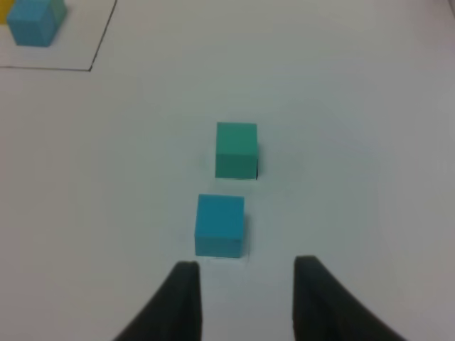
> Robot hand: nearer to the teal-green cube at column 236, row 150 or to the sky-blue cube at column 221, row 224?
It's the sky-blue cube that's closer.
